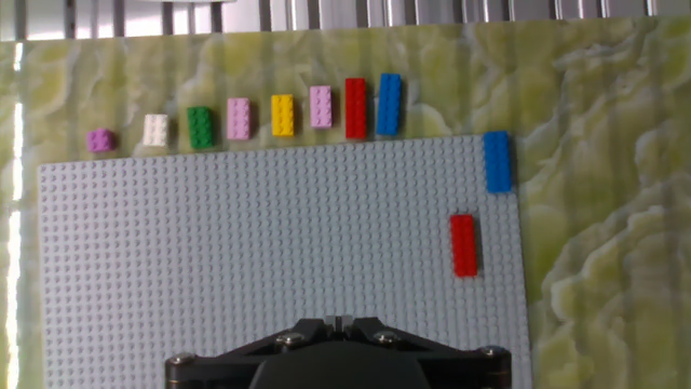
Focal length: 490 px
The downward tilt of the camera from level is 87 deg.
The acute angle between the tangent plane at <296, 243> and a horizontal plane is 2 deg.
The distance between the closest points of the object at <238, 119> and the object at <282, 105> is 2 centimeters.
